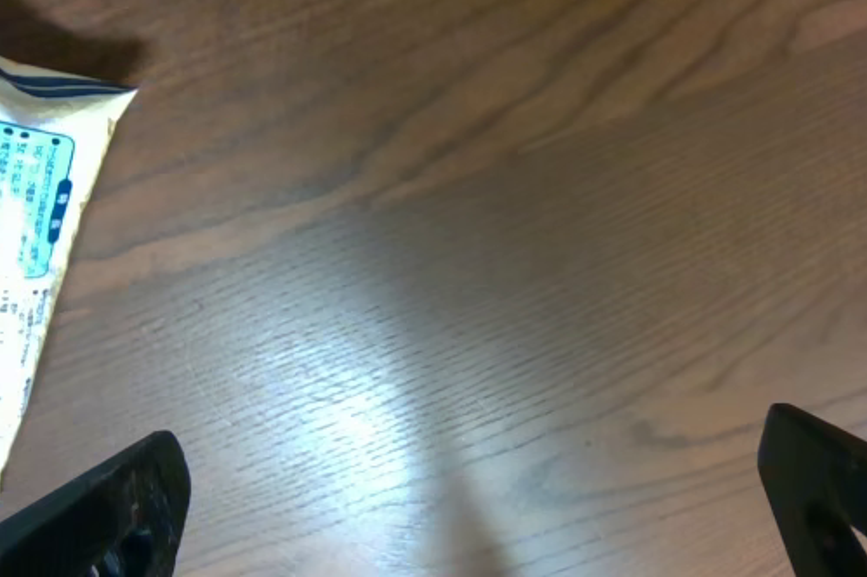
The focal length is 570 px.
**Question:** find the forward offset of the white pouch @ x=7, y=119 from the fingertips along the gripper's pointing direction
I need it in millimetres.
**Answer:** 125 mm

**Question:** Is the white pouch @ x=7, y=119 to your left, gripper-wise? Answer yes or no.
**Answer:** Yes

